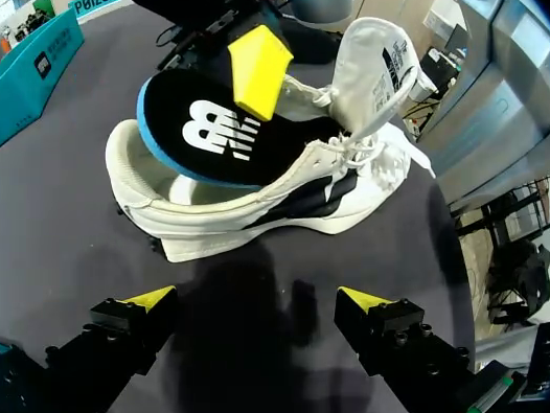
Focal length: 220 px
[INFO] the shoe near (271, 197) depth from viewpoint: 12 cm.
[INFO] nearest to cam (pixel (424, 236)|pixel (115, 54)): Pixel (424, 236).
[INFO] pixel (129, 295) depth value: 16 cm.
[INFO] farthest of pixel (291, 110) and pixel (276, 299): Pixel (276, 299).
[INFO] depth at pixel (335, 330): 18 cm.
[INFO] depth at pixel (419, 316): 6 cm.
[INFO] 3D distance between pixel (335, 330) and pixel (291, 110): 20 cm.
